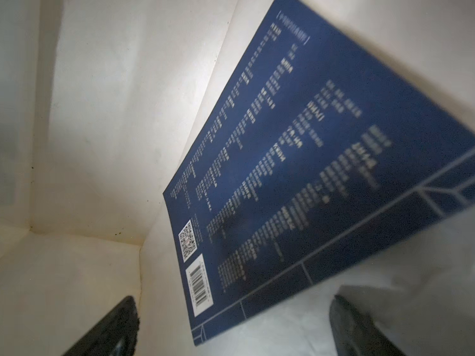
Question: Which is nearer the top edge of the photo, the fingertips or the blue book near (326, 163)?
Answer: the blue book near (326, 163)

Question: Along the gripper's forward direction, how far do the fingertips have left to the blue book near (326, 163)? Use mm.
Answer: around 33 millimeters

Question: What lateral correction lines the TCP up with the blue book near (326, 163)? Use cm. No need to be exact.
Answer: 5 centimeters right

